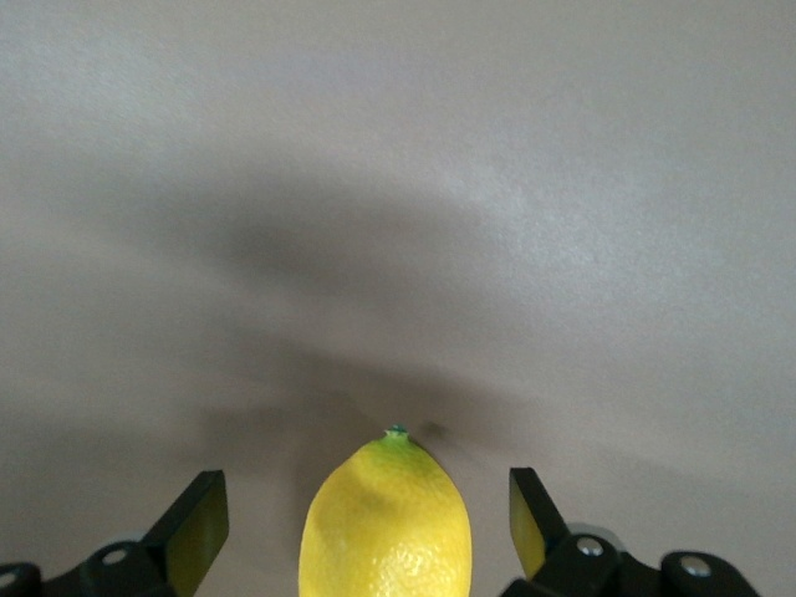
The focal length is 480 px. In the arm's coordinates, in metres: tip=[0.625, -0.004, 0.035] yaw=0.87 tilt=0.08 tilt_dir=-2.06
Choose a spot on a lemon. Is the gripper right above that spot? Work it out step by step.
Lemon: pixel (387, 518)
Going straight down, the gripper lands at: (369, 475)
Offset right in the image ≈ 0.009 m
Offset up in the image ≈ -0.001 m
Image right, in the arm's axes = (cos(yaw), sin(yaw)) = (cos(0.87), sin(0.87)) = (0.645, 0.764)
Image up, in the arm's axes = (-sin(yaw), cos(yaw)) = (-0.764, 0.645)
Move = offset right * image right + offset up * image up = 0.009 * (0.645, 0.764) + (-0.001) * (-0.764, 0.645) = (0.007, 0.006) m
Goal = tip + move = (0.625, -0.004) + (0.007, 0.006) = (0.632, 0.002) m
Length of the move = sqrt(0.007^2 + 0.006^2) = 0.009 m
Lined up (within 0.02 m)? 0.009 < 0.02, so yes
